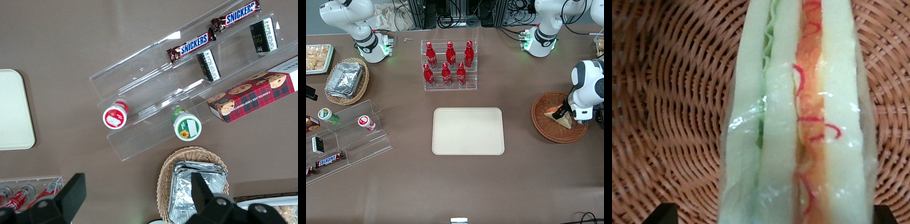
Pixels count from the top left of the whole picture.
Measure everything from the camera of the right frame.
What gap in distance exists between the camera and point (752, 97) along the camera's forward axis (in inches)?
4.99

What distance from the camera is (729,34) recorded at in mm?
197

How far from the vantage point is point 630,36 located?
0.20m

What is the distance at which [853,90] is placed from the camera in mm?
113

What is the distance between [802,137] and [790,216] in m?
0.03

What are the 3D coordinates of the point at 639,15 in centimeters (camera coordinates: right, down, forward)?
(-6.8, -5.4, 19.7)

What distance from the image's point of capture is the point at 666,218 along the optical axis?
14.3 cm

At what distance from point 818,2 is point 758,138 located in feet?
0.21

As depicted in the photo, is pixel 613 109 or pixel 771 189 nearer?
pixel 771 189

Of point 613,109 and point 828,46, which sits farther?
point 613,109

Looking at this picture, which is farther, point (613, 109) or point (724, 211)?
point (613, 109)

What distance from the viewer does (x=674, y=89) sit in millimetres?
214

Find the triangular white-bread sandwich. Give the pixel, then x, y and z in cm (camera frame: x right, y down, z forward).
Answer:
(797,161), at (1.2, 1.6, 10.7)

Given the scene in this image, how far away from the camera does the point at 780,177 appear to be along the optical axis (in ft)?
0.35

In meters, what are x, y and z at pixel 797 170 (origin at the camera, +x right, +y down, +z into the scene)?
(0.012, 0.019, 0.106)

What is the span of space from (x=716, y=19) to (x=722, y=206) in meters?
0.12

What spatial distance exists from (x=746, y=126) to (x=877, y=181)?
0.365 ft

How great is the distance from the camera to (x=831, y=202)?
0.10m
